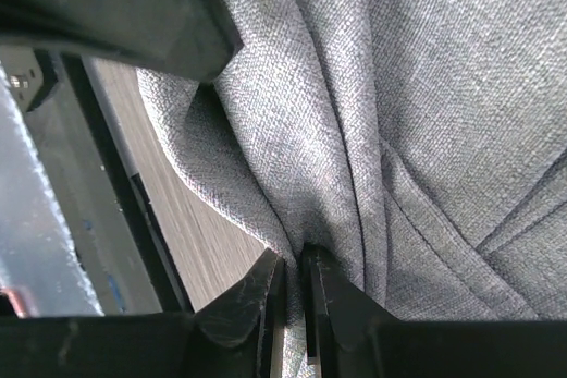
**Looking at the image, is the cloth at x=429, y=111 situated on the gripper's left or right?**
right

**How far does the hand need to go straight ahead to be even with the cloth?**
8 mm

